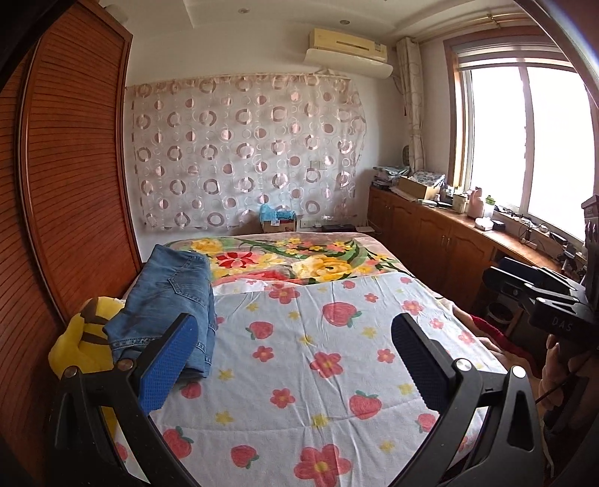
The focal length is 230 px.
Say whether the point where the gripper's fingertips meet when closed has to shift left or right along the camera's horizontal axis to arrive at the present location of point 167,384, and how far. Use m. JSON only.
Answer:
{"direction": "left", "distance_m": 0.055}

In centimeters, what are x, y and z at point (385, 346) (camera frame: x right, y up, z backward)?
(15.7, -16.3, -35.3)

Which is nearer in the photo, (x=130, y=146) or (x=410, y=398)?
(x=410, y=398)

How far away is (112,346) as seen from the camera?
0.705 ft

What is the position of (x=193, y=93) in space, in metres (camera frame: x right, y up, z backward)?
(-0.829, 1.302, -1.451)

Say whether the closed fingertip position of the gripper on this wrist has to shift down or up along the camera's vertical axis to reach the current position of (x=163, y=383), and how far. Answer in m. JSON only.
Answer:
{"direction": "down", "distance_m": 0.020}

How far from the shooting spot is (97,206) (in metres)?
0.70

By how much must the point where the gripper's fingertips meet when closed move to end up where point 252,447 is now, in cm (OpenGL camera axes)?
(-4.8, -19.6, -6.7)

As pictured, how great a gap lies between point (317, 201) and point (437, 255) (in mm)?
1145

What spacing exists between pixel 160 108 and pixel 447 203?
2.47m

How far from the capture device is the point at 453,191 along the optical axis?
148.5 cm

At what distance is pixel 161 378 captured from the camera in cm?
7.4

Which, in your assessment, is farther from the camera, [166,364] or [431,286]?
[431,286]

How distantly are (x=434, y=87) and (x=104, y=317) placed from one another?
2.55m

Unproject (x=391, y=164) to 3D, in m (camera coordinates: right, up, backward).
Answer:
(0.977, 0.877, -2.062)

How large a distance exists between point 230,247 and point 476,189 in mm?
1701

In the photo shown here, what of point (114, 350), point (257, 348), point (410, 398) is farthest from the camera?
point (257, 348)

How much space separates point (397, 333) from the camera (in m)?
0.11

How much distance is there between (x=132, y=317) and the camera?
0.27 metres

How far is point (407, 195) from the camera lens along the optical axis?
5.492ft

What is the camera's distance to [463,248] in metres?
1.17

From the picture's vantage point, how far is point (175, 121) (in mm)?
1511

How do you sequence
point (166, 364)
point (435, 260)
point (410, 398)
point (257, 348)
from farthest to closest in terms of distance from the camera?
point (435, 260) > point (257, 348) > point (410, 398) > point (166, 364)

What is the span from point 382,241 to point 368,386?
6.341 ft

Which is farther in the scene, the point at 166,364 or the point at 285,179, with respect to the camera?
the point at 285,179

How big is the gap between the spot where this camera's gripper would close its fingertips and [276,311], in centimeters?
32.4

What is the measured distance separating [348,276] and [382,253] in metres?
0.37
